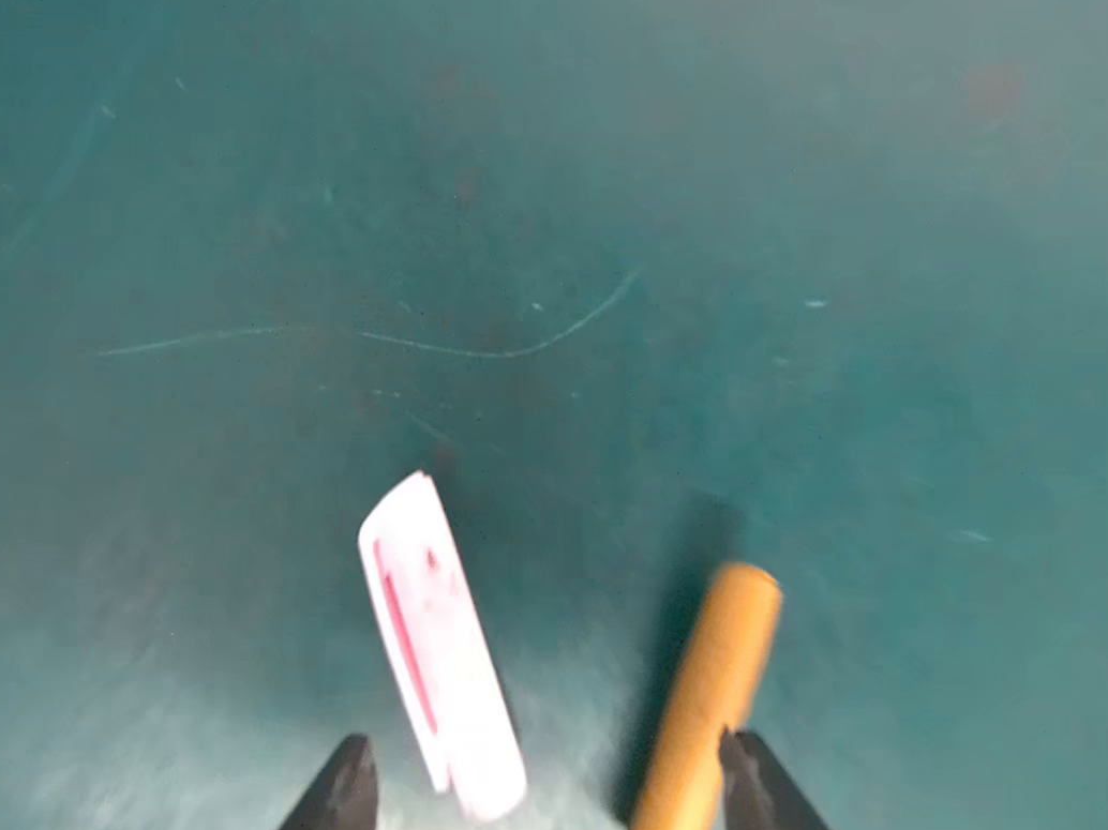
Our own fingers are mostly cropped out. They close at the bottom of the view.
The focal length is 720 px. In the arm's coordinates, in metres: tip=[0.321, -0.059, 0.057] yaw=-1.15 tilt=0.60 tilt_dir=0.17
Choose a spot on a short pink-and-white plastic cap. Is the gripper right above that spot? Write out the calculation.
Short pink-and-white plastic cap: at (440, 646)
Going straight down, the gripper lands at: (499, 688)
Error right in the picture ~ -0.011 m
Error up in the picture ~ 0.008 m
Picture right, in the arm's axes = (cos(yaw), sin(yaw)) = (cos(-1.15), sin(-1.15)) = (0.408, -0.913)
Picture up, in the arm's axes = (-sin(yaw), cos(yaw)) = (0.913, 0.408)
Move = error right * picture right + error up * picture up = -0.011 * (0.408, -0.913) + 0.008 * (0.913, 0.408) = (0.003, 0.013) m
Target = tip + move = (0.321, -0.059) + (0.003, 0.013) = (0.324, -0.046) m
Distance to move = sqrt(0.003**2 + 0.013**2) = 0.013 m
Lined up (within 0.02 m)? 0.013 < 0.02, so yes
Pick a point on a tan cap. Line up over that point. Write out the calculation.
Tan cap: at (708, 723)
Going straight down, the gripper lands at: (499, 688)
Error right in the picture ~ 0.039 m
Error up in the picture ~ -0.006 m
Picture right, in the arm's axes = (cos(yaw), sin(yaw)) = (cos(-1.15), sin(-1.15)) = (0.408, -0.913)
Picture up, in the arm's axes = (-sin(yaw), cos(yaw)) = (0.913, 0.408)
Move = error right * picture right + error up * picture up = 0.039 * (0.408, -0.913) + (-0.006) * (0.913, 0.408) = (0.010, -0.038) m
Target = tip + move = (0.321, -0.059) + (0.010, -0.038) = (0.331, -0.097) m
Distance to move = sqrt(0.010**2 + (-0.038)**2) = 0.039 m
Lined up to begin with (within 0.02 m)? 0.039 >= 0.02, so no
